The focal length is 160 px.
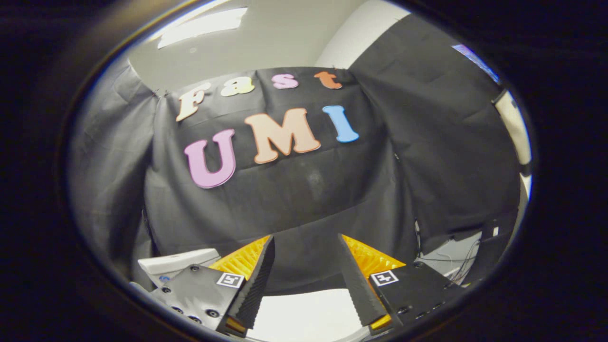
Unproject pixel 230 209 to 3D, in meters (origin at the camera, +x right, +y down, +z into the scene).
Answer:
(-0.354, 0.170, 0.640)

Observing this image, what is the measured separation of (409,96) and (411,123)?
0.686ft

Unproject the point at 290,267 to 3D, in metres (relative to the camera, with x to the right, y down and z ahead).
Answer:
(-0.079, 0.498, 0.627)

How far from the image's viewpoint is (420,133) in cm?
71.9

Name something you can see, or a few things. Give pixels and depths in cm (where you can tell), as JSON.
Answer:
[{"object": "bright light panel", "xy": [204, 26]}, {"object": "black cloth wall", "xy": [308, 190], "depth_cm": 74.0}]

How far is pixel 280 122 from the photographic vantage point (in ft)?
2.565

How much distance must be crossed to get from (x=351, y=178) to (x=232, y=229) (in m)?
0.657

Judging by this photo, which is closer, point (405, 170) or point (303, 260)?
point (303, 260)

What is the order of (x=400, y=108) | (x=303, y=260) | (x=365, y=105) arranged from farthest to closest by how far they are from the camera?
(x=365, y=105), (x=400, y=108), (x=303, y=260)

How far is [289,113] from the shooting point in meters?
0.802

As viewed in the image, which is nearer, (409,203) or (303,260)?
(303,260)

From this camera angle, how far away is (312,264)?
65.3 cm

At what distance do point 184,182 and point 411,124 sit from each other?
1338 mm

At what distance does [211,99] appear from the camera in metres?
0.731

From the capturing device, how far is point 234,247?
23.79 inches

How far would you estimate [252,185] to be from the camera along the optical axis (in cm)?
68.9

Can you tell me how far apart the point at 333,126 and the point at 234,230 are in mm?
821

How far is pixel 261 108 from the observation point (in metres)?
0.772
